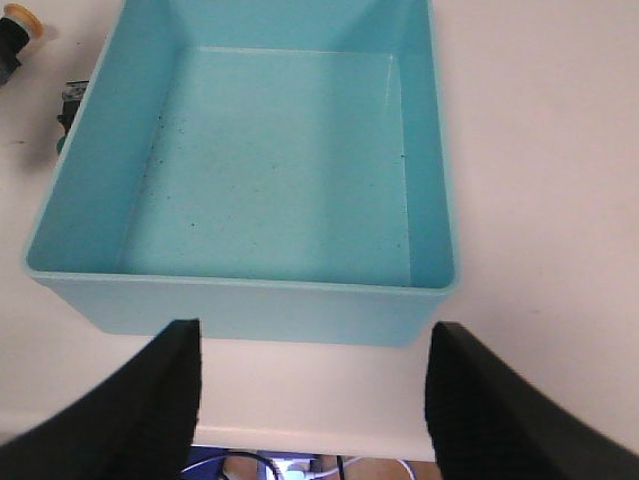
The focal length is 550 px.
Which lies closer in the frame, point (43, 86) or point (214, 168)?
point (214, 168)

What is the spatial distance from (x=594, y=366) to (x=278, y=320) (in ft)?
0.716

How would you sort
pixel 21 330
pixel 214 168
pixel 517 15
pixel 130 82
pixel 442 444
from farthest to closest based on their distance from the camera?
1. pixel 517 15
2. pixel 214 168
3. pixel 130 82
4. pixel 21 330
5. pixel 442 444

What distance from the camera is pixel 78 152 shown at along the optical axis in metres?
0.351

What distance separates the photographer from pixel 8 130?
48.4 cm

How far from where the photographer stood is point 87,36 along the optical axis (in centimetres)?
55.2

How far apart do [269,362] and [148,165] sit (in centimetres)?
19.9

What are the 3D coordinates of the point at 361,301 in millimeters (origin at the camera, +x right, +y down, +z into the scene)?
(23, 34, 305)

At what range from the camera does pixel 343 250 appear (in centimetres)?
41.9

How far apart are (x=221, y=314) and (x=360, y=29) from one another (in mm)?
314

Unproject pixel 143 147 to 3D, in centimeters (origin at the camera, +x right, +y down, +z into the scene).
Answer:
(-14.5, -7.7, 45.8)

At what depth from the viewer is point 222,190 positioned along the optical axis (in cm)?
44.6

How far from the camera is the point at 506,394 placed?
0.278ft

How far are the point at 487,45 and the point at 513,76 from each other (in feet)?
0.150

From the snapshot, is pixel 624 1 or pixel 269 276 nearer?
pixel 269 276

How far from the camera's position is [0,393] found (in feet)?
1.192

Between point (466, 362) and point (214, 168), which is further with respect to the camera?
point (214, 168)

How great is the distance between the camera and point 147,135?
462 millimetres

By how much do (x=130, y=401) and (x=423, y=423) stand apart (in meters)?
0.308

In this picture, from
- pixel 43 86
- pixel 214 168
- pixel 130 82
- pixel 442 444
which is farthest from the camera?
pixel 43 86

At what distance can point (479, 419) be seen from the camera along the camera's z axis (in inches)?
3.43

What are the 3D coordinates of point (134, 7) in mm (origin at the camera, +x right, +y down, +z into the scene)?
(-143, -181, 429)

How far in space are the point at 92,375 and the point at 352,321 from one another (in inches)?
6.99
